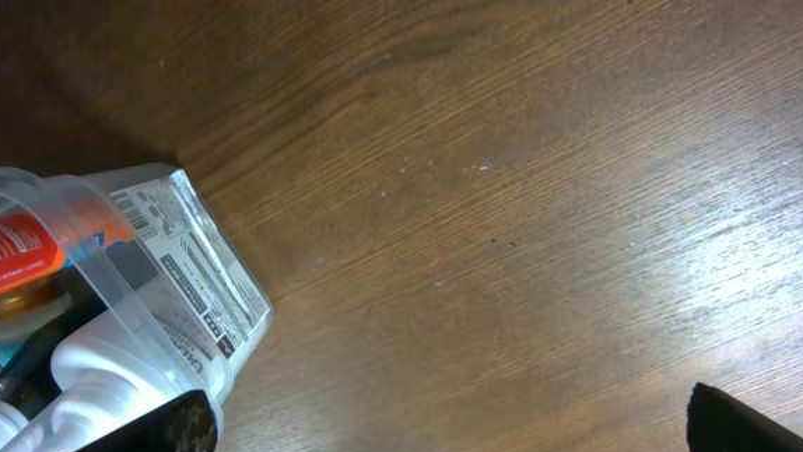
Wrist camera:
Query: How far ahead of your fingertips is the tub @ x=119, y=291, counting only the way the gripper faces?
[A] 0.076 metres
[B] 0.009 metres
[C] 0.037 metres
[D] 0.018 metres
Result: A
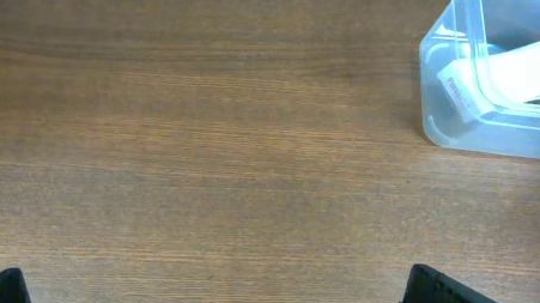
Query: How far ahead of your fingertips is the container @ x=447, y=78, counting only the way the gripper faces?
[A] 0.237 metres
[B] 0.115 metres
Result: A
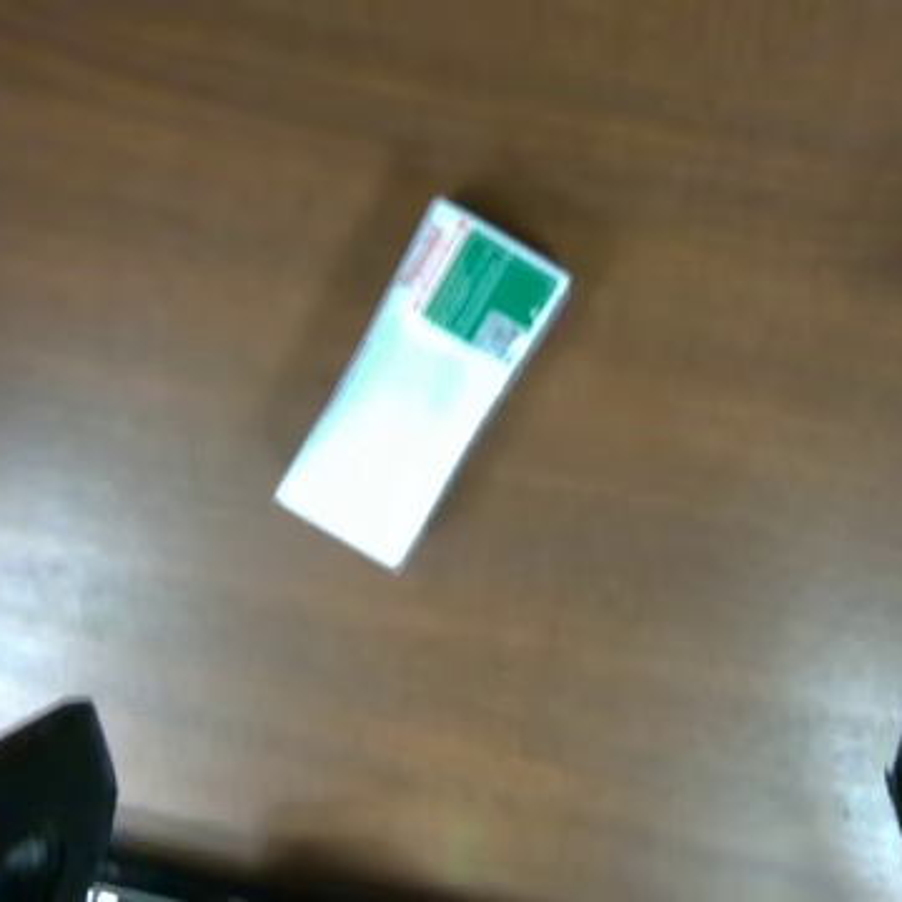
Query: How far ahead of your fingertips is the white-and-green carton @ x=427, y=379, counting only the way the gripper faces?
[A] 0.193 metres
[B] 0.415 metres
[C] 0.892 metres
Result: A
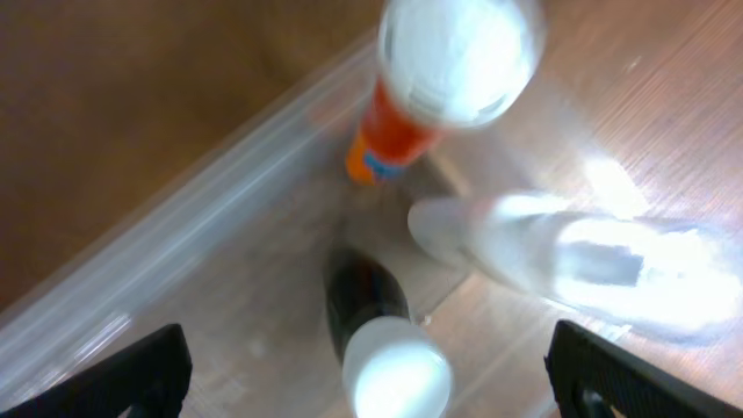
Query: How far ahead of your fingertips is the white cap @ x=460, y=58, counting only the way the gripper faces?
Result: 0.017 metres
